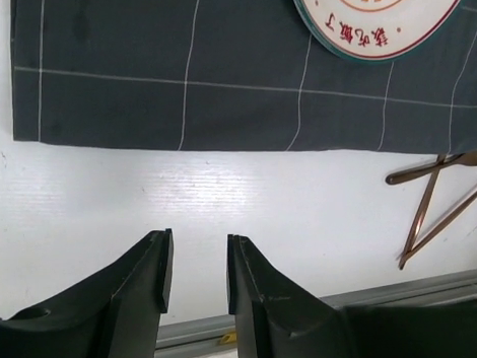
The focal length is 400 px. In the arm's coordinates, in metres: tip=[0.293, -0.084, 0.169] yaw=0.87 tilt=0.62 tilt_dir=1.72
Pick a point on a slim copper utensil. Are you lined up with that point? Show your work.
Slim copper utensil: at (473, 158)
Going straight down, the gripper lands at: (111, 138)
Offset right in the image ≈ 0.409 m
Offset up in the image ≈ -0.072 m
Image right, in the arm's axes = (cos(yaw), sin(yaw)) = (cos(0.87), sin(0.87)) = (0.645, 0.764)
Image up, in the arm's axes = (-sin(yaw), cos(yaw)) = (-0.764, 0.645)
Move = offset right * image right + offset up * image up = 0.409 * (0.645, 0.764) + (-0.072) * (-0.764, 0.645) = (0.319, 0.266) m
New position = tip + move = (0.293, -0.084) + (0.319, 0.266) = (0.612, 0.182) m
Length of the move = sqrt(0.319^2 + 0.266^2) = 0.415 m
Lined up (within 0.02 m)? 0.415 >= 0.02, so no
